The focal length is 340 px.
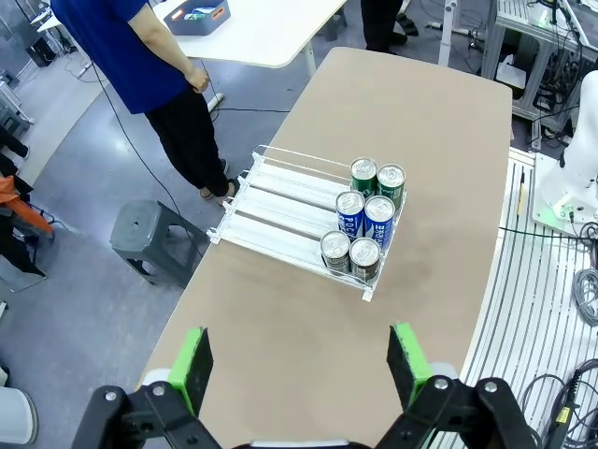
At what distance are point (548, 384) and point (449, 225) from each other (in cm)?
47.3

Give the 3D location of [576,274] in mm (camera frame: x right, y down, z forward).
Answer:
(738, 126, 675)

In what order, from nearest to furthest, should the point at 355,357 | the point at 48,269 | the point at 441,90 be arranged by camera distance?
the point at 355,357 → the point at 441,90 → the point at 48,269

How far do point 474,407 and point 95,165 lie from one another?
2.797 metres

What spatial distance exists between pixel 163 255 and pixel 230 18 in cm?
110.4

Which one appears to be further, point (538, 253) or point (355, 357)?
point (538, 253)

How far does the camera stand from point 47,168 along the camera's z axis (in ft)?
8.023

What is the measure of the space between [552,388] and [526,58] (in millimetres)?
2016

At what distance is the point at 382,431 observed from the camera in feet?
1.711

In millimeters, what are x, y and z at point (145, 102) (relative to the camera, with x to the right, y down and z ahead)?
(-568, -457, 1089)

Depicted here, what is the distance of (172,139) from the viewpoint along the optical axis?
1402mm

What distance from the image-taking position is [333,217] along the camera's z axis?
0.720m

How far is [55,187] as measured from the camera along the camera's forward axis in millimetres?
2287

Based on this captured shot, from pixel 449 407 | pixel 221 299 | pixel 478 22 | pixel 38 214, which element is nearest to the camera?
pixel 449 407

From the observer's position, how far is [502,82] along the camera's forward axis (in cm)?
165.1

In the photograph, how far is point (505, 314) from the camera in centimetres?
68.2

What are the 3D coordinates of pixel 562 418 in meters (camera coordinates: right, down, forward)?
(0.594, 0.432, 0.499)

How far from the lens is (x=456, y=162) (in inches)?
28.91

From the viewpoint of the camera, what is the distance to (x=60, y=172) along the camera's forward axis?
7.726 feet

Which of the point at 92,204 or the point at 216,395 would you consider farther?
the point at 92,204

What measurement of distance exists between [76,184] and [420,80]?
251.0 centimetres

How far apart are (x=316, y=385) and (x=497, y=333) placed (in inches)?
17.38

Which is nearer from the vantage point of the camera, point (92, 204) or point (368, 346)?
point (368, 346)
